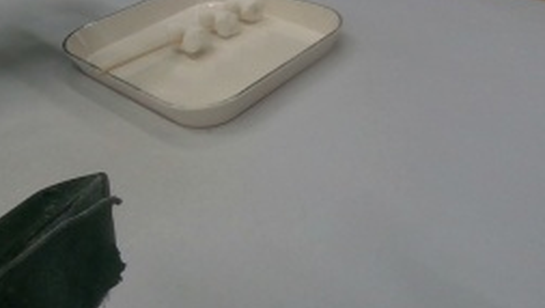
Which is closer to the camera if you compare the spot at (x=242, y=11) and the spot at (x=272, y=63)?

the spot at (x=272, y=63)

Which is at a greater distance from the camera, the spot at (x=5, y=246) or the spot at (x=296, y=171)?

the spot at (x=296, y=171)

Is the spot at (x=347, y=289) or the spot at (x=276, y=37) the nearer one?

the spot at (x=347, y=289)

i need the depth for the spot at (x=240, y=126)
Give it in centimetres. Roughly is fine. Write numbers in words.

twenty-seven centimetres

